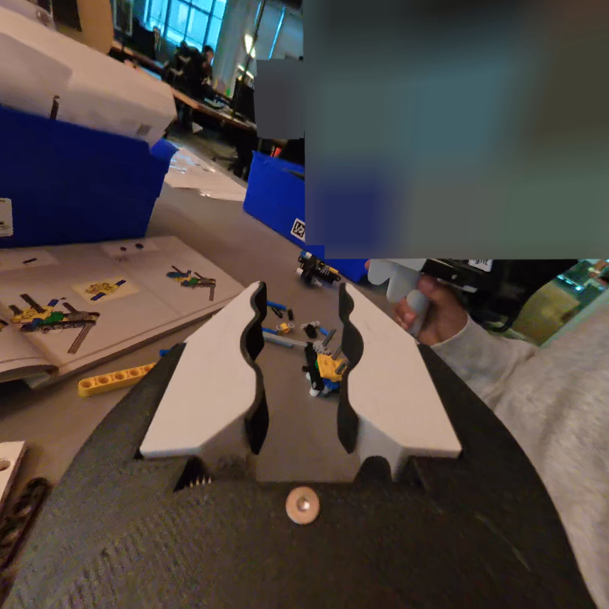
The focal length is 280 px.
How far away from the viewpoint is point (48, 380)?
6.02 inches

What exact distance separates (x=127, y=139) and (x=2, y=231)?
11.2cm

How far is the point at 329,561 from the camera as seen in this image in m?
0.042

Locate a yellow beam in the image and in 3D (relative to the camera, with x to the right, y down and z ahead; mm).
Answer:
(115, 379), at (-112, 45, 167)

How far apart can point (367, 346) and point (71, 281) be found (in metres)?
0.235

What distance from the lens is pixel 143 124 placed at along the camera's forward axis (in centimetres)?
24.0

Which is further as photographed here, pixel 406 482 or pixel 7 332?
pixel 7 332

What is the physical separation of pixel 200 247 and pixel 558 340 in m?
0.404

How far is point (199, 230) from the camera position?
1.302ft

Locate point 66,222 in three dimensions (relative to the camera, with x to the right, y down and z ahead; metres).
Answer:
(-0.196, -0.067, 0.239)

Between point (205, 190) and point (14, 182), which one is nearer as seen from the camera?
point (14, 182)

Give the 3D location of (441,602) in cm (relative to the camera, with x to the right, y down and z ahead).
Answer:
(2.0, 4.2, 3.8)

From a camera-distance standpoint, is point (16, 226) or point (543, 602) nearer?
point (543, 602)

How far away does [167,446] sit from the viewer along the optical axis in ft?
0.206

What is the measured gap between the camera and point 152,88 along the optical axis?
235mm

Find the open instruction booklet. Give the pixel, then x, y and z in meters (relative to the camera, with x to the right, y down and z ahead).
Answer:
(92,305), at (-0.155, 0.001, 0.208)

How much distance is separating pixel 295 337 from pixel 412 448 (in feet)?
0.765

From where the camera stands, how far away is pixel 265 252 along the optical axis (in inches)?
17.12

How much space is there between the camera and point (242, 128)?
2.389 meters
